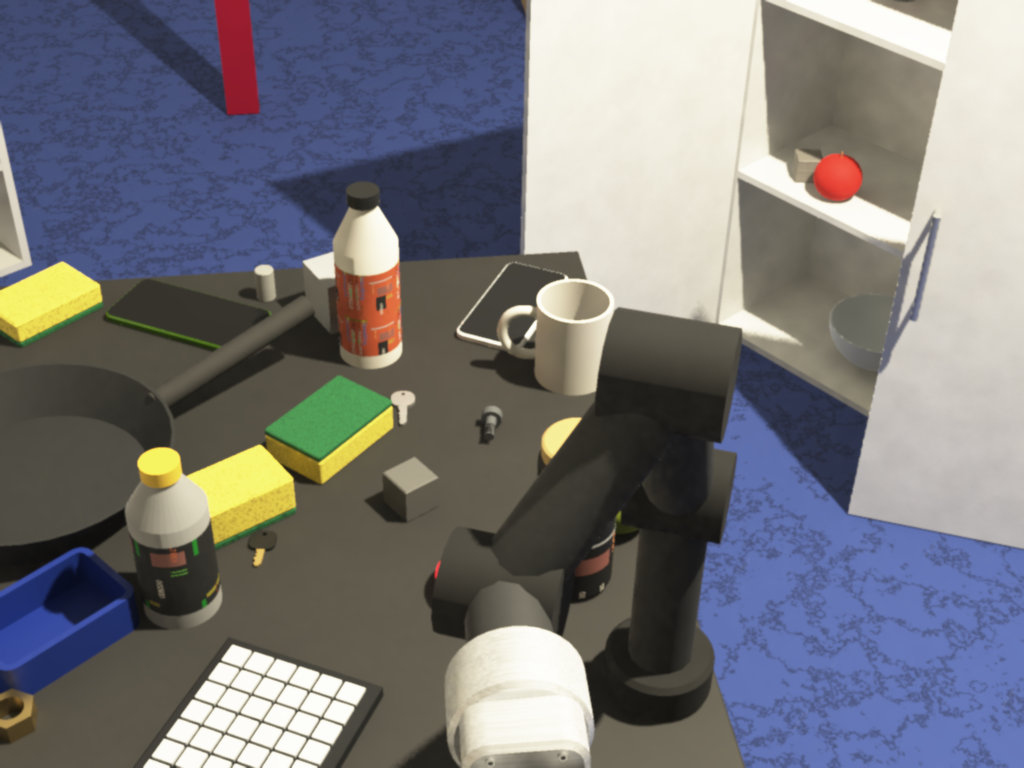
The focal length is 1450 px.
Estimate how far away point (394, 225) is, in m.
2.830
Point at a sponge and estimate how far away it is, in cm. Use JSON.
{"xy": [329, 429], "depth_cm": 127.2}
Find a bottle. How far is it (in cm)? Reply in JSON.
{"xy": [173, 544], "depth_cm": 107.2}
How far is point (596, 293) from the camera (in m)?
1.369
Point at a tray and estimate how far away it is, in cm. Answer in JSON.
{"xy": [61, 619], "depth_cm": 112.8}
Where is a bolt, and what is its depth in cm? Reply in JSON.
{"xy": [491, 421], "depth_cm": 131.2}
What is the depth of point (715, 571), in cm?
209.3
